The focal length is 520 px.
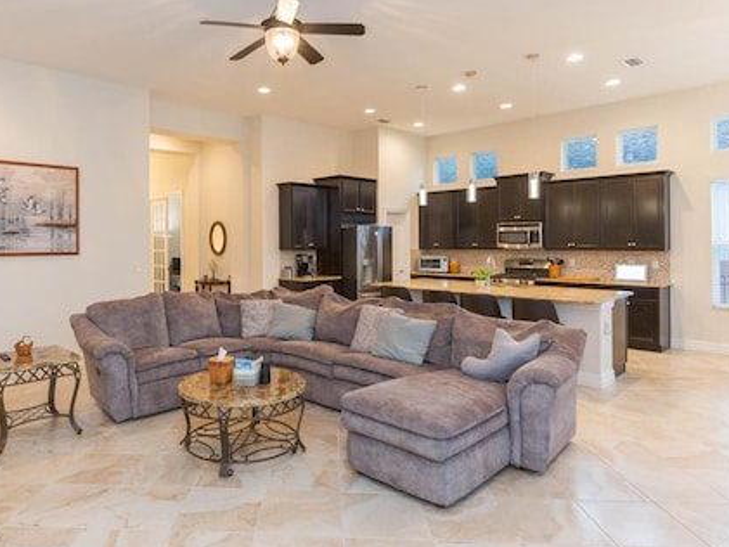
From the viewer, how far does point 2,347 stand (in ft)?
16.6

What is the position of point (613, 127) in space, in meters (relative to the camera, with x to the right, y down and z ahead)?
(3.44, -2.08, 7.78)

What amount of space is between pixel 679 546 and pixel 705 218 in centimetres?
559

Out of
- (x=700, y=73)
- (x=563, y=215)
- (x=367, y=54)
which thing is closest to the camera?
(x=367, y=54)

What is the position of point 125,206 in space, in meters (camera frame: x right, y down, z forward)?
(-2.92, -0.81, 6.01)

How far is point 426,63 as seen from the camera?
222 inches

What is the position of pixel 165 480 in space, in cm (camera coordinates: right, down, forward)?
(-122, 125, 311)

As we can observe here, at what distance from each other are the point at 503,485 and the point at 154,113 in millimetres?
5989

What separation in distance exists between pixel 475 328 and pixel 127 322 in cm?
296

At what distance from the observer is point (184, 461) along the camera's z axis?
3.38 m

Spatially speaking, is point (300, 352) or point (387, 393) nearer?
point (387, 393)

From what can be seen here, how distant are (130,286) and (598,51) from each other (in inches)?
228

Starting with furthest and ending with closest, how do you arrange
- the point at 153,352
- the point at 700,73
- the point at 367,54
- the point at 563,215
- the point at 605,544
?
the point at 563,215, the point at 700,73, the point at 367,54, the point at 153,352, the point at 605,544

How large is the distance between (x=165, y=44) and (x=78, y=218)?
2.26 metres

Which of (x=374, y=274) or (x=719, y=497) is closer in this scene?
(x=719, y=497)

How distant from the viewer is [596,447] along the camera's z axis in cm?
395

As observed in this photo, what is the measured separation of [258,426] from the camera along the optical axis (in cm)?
405

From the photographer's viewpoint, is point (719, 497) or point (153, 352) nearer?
point (719, 497)

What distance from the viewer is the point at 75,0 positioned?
147 inches

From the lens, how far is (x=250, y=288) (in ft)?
25.9

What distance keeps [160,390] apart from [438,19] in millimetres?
3942

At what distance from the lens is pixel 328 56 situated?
5237 mm

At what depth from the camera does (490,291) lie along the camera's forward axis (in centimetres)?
584
